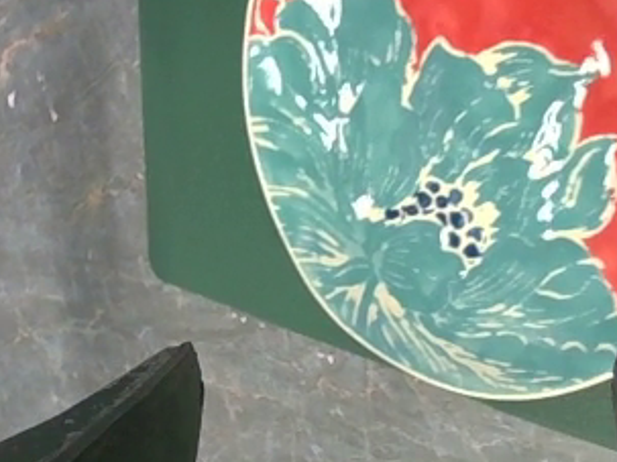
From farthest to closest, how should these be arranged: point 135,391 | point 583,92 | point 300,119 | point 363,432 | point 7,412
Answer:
point 7,412
point 363,432
point 300,119
point 583,92
point 135,391

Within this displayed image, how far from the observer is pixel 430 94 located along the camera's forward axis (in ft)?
1.101

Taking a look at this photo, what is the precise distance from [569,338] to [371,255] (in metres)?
0.096

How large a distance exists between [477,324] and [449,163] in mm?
63

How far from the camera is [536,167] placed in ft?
1.015

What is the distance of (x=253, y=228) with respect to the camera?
0.440 metres

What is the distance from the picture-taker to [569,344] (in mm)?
302

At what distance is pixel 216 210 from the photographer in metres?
0.457

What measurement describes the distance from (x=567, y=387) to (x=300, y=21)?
181mm

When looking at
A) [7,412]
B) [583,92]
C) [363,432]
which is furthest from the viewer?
[7,412]

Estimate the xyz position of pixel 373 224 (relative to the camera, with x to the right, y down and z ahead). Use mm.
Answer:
(28, -2, 366)

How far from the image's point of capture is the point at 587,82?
0.288m

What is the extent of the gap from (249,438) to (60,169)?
20.6 cm

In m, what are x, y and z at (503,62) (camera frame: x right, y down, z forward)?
(0.071, -0.060, 0.311)

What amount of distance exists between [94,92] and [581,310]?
320 millimetres

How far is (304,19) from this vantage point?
36.4 centimetres

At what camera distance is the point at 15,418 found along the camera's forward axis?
670 mm

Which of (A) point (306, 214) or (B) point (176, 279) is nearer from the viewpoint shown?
(A) point (306, 214)

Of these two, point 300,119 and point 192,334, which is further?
point 192,334

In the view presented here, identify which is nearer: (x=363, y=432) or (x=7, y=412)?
(x=363, y=432)

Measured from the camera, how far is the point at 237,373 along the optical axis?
47.4 centimetres

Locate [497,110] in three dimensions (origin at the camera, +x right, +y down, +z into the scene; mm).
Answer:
(70, -44, 316)

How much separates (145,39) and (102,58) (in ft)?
0.139
